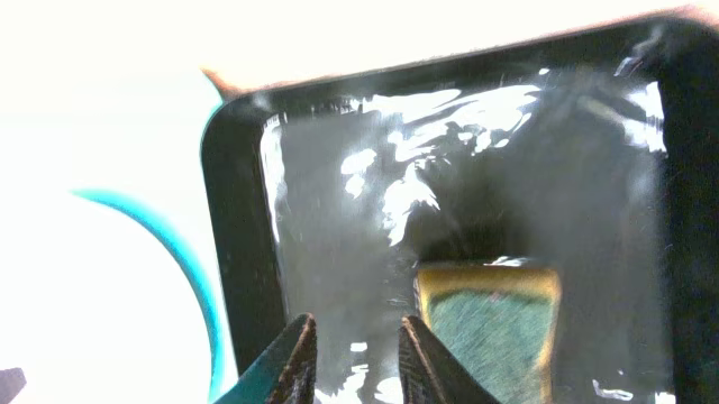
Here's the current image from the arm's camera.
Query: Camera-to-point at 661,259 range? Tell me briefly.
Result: About 14.5 centimetres from the camera.
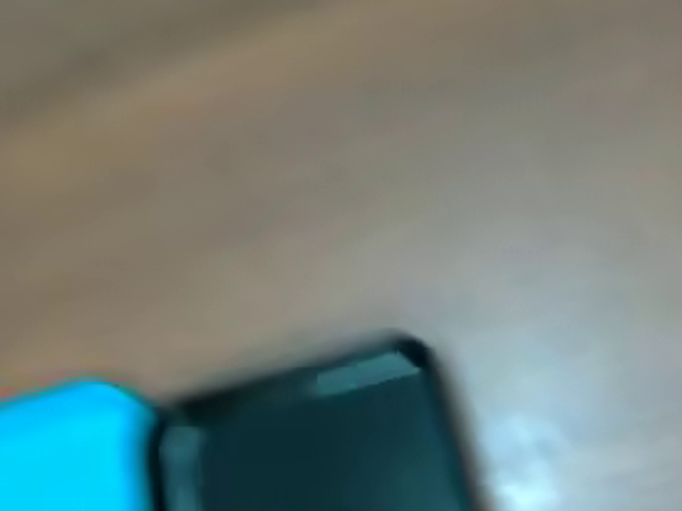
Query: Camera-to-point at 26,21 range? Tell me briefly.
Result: About 57.1 centimetres from the camera.
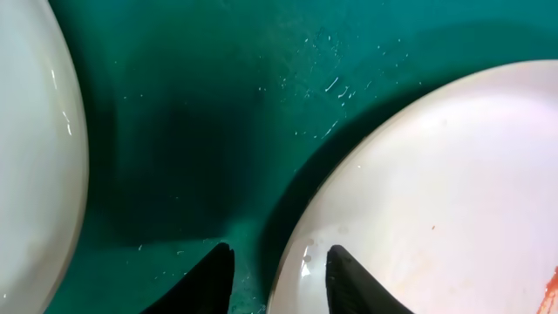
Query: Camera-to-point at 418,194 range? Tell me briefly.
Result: About 11.8 centimetres from the camera.
